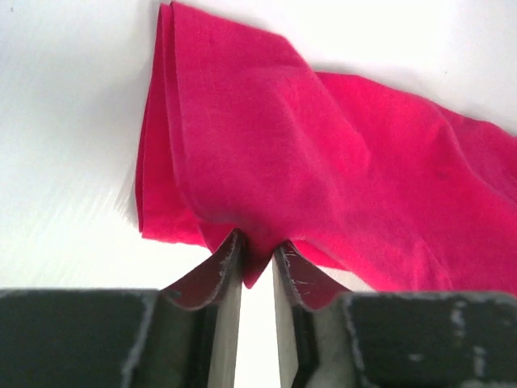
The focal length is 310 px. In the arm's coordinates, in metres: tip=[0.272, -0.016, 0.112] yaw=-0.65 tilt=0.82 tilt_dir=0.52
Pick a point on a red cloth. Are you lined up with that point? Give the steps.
Red cloth: pixel (323, 161)
Spot straight below the gripper: (254, 230)
Error right in the image ≈ 0.082 m
Error up in the image ≈ 0.029 m
Image right, in the arm's axes = (cos(yaw), sin(yaw)) = (cos(-0.65), sin(-0.65)) = (0.796, -0.605)
Image up, in the arm's axes = (-sin(yaw), cos(yaw)) = (0.605, 0.796)
Move = error right × image right + error up × image up = 0.082 × (0.796, -0.605) + 0.029 × (0.605, 0.796) = (0.083, -0.027) m
Target = tip + move = (0.272, -0.016) + (0.083, -0.027) = (0.355, -0.043) m
Distance to move = √(0.083² + (-0.027)²) = 0.087 m
Lined up (within 0.02 m)? 0.087 ≥ 0.02, so no
